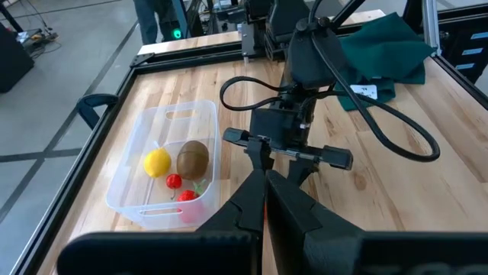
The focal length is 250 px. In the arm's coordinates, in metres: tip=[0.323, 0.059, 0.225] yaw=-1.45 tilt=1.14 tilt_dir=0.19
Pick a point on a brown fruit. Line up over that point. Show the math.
Brown fruit: pixel (193, 159)
Where the gripper would land: below the image
Gap right in the image ≈ -0.128 m
Gap up in the image ≈ 0.198 m
Image right, in the arm's axes = (cos(yaw), sin(yaw)) = (cos(-1.45), sin(-1.45)) = (0.121, -0.993)
Image up, in the arm's axes = (-sin(yaw), cos(yaw)) = (0.993, 0.121)
Move = gap right * image right + gap up * image up = -0.128 * (0.121, -0.993) + 0.198 * (0.993, 0.121) = (0.181, 0.151) m
Target = tip + move = (0.323, 0.059) + (0.181, 0.151) = (0.504, 0.210) m
Distance to move = sqrt(0.181^2 + 0.151^2) = 0.236 m
Lined up to begin with (within 0.02 m)? 0.236 >= 0.02, so no
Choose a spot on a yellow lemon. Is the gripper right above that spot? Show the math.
Yellow lemon: pixel (157, 162)
Where the gripper would land: below the image
Gap right in the image ≈ -0.198 m
Gap up in the image ≈ 0.209 m
Image right, in the arm's axes = (cos(yaw), sin(yaw)) = (cos(-1.45), sin(-1.45)) = (0.121, -0.993)
Image up, in the arm's axes = (-sin(yaw), cos(yaw)) = (0.993, 0.121)
Move = gap right * image right + gap up * image up = -0.198 * (0.121, -0.993) + 0.209 * (0.993, 0.121) = (0.184, 0.222) m
Target = tip + move = (0.323, 0.059) + (0.184, 0.222) = (0.507, 0.281) m
Distance to move = sqrt(0.184^2 + 0.222^2) = 0.288 m
Lined up (within 0.02 m)? 0.288 >= 0.02, so no
